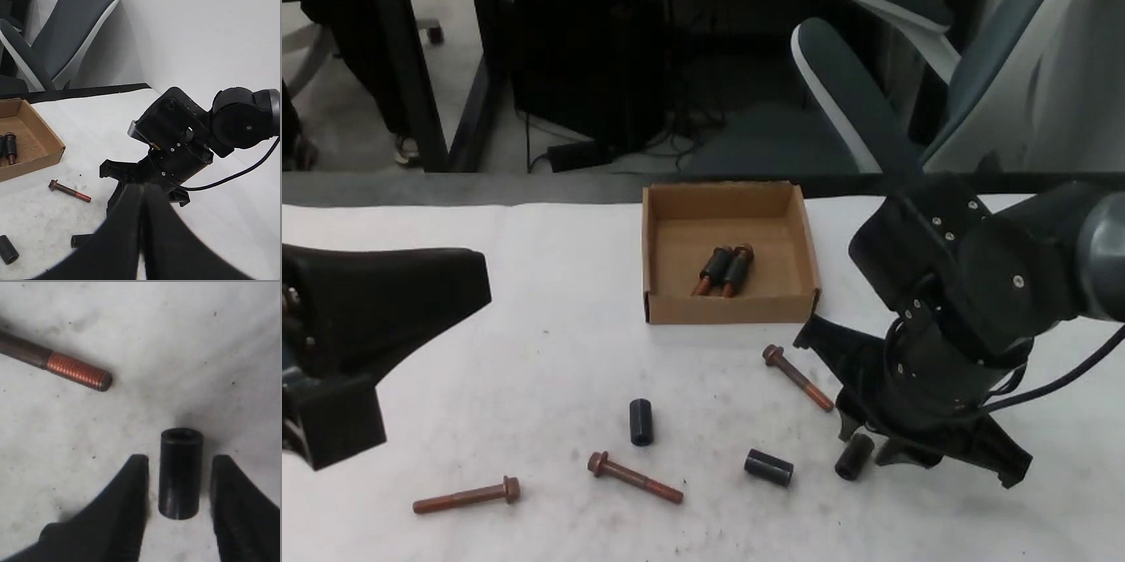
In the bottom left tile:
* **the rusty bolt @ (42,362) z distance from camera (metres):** 0.15
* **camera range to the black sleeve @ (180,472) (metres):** 0.14
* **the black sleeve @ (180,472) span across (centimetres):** 2
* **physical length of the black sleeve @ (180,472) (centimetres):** 4
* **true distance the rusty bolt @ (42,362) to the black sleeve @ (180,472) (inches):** 3
